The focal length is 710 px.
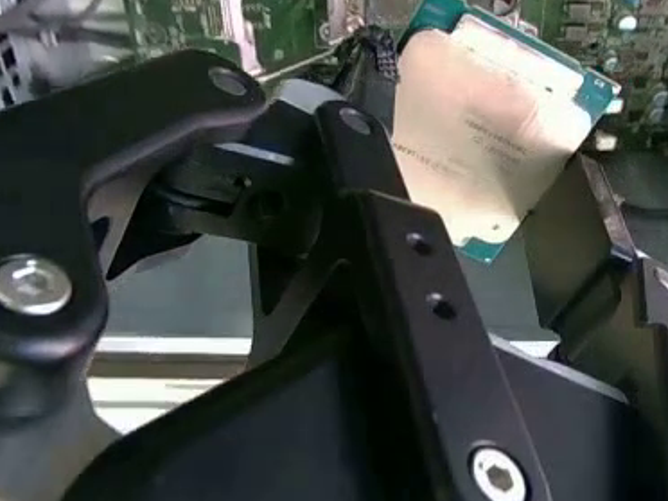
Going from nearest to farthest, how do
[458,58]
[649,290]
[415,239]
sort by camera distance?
[415,239], [649,290], [458,58]

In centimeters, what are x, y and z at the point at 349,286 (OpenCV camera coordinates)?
(0.2, 0.4, 9.2)

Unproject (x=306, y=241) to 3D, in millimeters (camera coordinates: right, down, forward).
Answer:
(-4, -2, 116)

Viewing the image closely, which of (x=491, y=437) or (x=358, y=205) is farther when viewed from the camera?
(x=358, y=205)

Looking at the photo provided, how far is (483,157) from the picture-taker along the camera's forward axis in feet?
0.502

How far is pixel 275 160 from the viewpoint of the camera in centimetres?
10.7

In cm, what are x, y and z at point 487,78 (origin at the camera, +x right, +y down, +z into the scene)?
(3.2, -3.5, 14.2)

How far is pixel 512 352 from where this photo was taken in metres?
0.092

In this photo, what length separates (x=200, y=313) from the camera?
0.269m

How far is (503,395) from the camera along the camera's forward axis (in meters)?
0.074

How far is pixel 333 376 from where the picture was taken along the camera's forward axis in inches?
3.03

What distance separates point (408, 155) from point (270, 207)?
0.051m

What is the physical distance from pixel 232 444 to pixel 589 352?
7.5 cm

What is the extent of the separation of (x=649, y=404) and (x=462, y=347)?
32 mm

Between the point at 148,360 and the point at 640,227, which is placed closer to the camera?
the point at 148,360

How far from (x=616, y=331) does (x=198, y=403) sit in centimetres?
7.3

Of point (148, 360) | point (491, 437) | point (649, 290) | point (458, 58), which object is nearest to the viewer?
point (491, 437)

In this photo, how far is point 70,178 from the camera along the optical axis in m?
0.081

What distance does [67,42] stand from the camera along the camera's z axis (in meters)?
0.369

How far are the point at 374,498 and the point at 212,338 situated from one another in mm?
190

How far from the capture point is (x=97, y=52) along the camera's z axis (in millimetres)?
373

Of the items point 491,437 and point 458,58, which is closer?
point 491,437

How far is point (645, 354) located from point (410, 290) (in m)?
0.042
